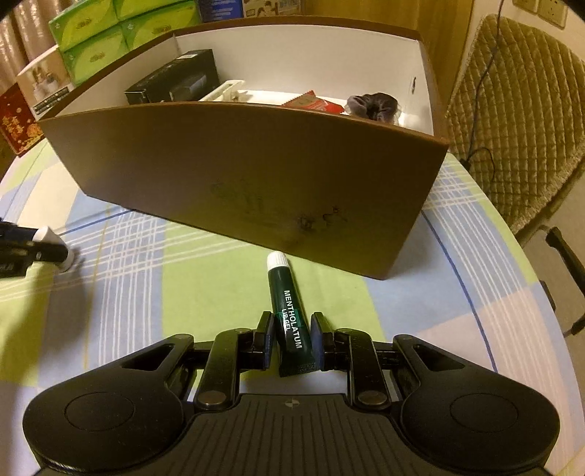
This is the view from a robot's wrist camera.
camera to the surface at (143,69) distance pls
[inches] Approx. 10.3 inches.
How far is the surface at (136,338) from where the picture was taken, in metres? Approx. 0.169 metres.
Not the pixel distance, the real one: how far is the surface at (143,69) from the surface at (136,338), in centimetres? Approx. 33.0 centimetres.
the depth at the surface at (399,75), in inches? Approx. 9.9 inches.
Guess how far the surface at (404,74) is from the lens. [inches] Approx. 9.7 inches.
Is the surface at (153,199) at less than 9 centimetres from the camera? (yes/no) No.
